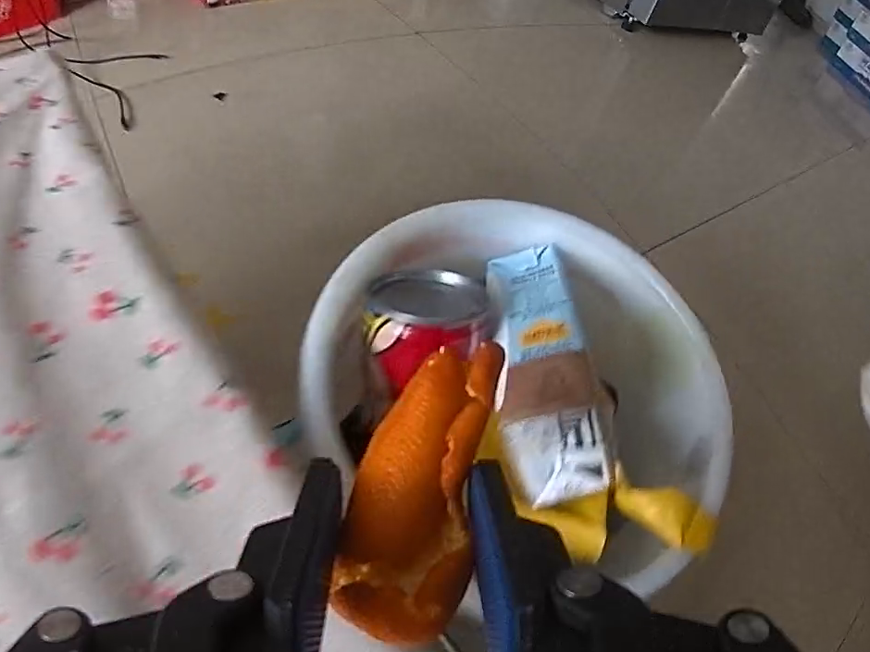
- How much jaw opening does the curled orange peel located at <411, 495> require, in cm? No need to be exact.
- Maybe 2 centimetres.
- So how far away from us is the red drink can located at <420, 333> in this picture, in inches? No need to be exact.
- Its depth is about 9 inches.
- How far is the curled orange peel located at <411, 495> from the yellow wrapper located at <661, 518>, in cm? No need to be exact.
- roughly 14 centimetres
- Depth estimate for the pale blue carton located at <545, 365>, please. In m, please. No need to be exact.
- 0.21 metres.
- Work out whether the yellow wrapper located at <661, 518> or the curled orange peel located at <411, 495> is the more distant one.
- The yellow wrapper sits farther back.
